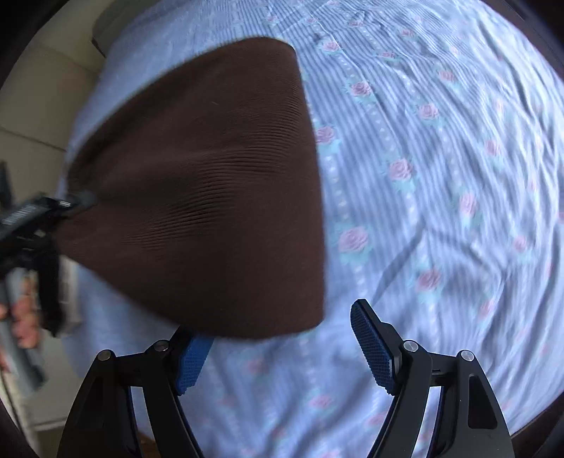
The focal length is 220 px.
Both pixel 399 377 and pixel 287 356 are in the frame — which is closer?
pixel 399 377

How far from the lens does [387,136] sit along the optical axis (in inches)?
5.74

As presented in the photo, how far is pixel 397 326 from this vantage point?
5.37 inches

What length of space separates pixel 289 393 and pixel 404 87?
30.0cm

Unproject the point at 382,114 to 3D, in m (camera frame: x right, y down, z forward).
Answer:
(0.084, -0.108, 0.147)

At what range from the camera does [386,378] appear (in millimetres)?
62

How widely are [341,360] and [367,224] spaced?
0.107 m

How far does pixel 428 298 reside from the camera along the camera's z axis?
5.13 inches

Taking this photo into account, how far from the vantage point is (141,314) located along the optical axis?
222mm

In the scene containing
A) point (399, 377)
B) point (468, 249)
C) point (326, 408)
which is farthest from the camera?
point (326, 408)

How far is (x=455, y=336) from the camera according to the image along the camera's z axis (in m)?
0.117

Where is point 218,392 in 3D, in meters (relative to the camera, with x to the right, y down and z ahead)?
(-0.071, 0.163, 0.181)

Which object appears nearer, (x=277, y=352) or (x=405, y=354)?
(x=405, y=354)

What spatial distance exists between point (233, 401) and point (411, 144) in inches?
11.57

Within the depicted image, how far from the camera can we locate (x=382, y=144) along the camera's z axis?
14.7 centimetres

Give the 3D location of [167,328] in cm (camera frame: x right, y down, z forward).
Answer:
(-13.3, 10.0, 20.3)

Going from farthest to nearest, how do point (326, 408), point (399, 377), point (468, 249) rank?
point (326, 408), point (468, 249), point (399, 377)

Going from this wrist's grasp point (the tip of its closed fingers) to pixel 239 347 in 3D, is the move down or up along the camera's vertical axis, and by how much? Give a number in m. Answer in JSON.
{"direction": "down", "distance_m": 0.059}

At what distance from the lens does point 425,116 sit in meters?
0.133

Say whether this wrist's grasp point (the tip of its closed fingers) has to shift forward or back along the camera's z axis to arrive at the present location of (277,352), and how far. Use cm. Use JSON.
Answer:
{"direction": "forward", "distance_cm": 3.3}

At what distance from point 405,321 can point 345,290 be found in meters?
0.053

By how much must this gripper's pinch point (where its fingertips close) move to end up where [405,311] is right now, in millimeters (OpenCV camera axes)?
(89, 16, 6)

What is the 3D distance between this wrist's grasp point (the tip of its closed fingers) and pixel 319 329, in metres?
0.047

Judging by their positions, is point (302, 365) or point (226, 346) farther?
point (226, 346)

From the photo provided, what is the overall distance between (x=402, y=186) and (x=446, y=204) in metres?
0.039

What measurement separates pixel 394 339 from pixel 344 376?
3.91 inches

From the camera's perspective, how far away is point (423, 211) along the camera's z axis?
13.5 centimetres
